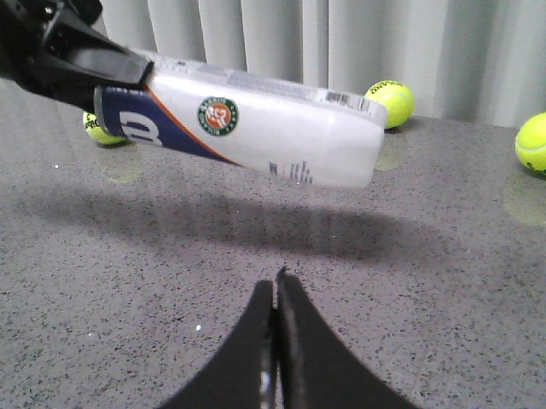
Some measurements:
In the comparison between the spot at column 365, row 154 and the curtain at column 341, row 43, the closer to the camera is the spot at column 365, row 154.
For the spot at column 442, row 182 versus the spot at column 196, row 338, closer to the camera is the spot at column 196, row 338.
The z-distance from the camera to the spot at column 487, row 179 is 47cm.
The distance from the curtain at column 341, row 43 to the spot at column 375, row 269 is 42cm.
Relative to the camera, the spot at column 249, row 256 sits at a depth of 38cm.
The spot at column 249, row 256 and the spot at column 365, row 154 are 15cm apart.
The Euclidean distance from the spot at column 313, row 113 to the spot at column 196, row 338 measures 18cm.
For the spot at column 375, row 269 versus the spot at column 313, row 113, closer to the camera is the spot at column 313, row 113.
